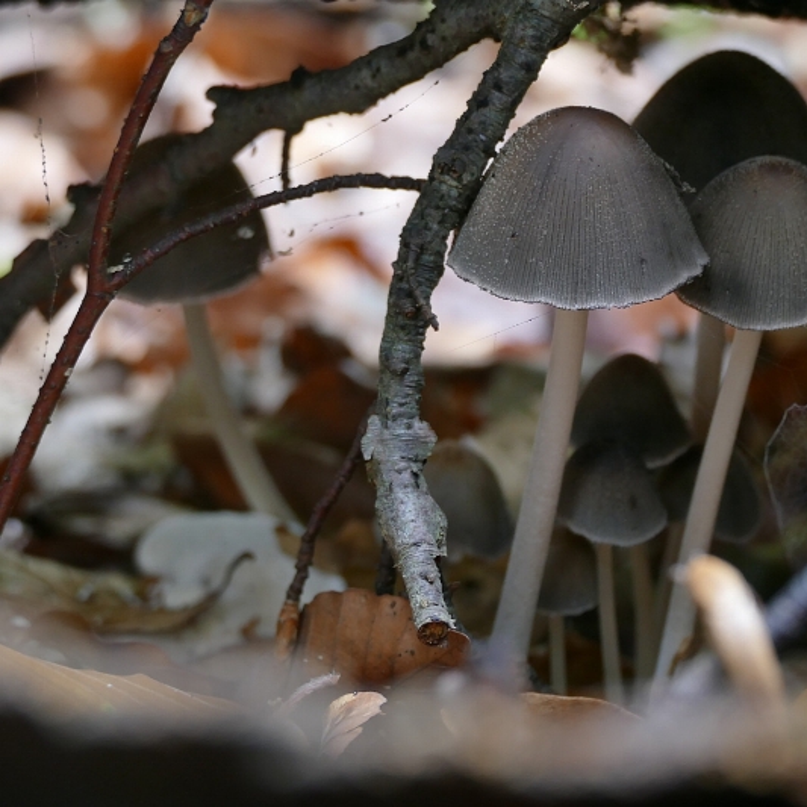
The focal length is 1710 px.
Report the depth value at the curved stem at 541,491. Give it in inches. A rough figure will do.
The depth is 10 in.
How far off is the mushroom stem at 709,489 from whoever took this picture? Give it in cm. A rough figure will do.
About 27 cm.
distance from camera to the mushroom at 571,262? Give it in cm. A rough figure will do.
Maybe 23 cm.
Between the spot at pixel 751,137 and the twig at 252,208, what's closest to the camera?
the twig at 252,208
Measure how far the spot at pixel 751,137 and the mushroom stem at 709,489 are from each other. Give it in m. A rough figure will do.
Estimated: 0.06 m.
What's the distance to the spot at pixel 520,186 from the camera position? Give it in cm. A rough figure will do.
23 cm, roughly.
